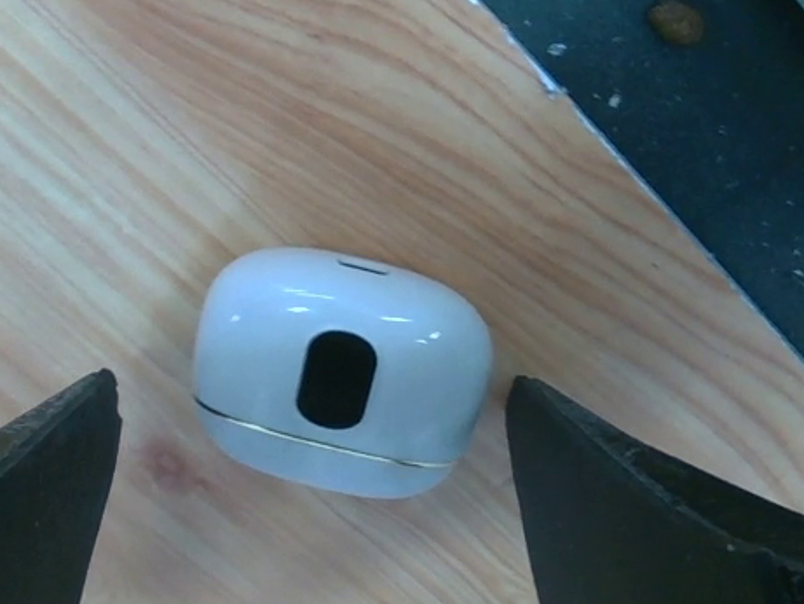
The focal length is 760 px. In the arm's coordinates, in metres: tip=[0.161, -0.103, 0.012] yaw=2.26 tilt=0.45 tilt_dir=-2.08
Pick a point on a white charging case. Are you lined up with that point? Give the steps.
White charging case: pixel (342, 344)
Where the gripper would land: (315, 388)
Offset right in the image ≈ 0.007 m
Offset up in the image ≈ 0.020 m
Image right, in the arm's axes = (cos(yaw), sin(yaw)) = (cos(2.26), sin(2.26)) = (-0.636, 0.772)
Image up, in the arm's axes = (-sin(yaw), cos(yaw)) = (-0.772, -0.636)
Move = offset right × image right + offset up × image up = 0.007 × (-0.636, 0.772) + 0.020 × (-0.772, -0.636) = (-0.020, -0.007) m
Target = tip + move = (0.161, -0.103) + (-0.020, -0.007) = (0.141, -0.110) m
Distance to move = √((-0.020)² + (-0.007)²) = 0.021 m
Lined up (within 0.02 m)? 0.021 ≥ 0.02, so no
